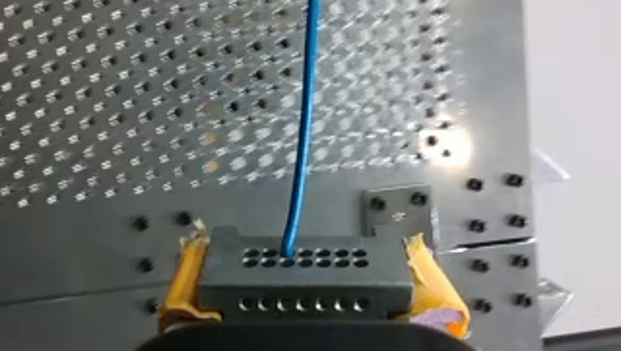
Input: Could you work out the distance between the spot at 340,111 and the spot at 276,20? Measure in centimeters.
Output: 7.8cm
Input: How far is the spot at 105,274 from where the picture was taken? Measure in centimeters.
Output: 41.3cm
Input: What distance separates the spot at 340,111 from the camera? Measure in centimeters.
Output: 41.7cm
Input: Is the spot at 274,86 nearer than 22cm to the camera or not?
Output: no
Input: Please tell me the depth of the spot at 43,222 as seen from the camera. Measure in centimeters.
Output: 40.6cm
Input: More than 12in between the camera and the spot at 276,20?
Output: yes
